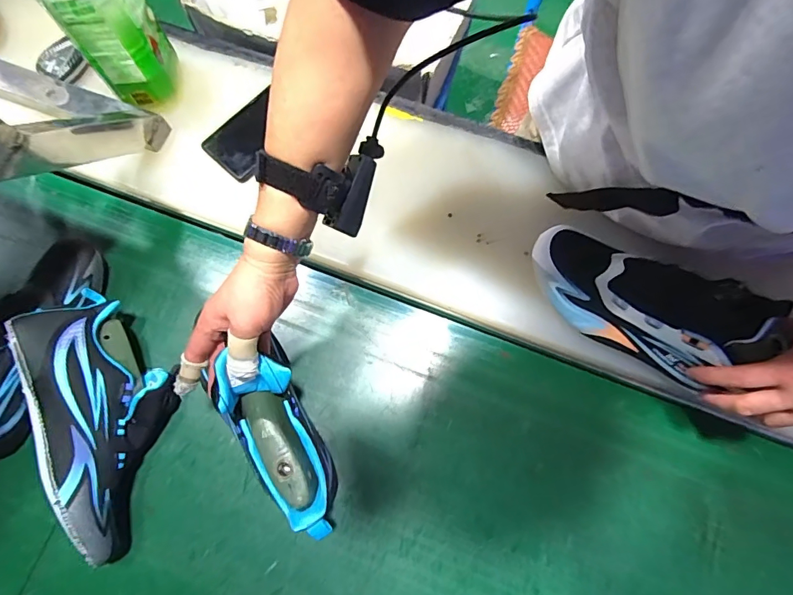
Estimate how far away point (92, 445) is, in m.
0.410
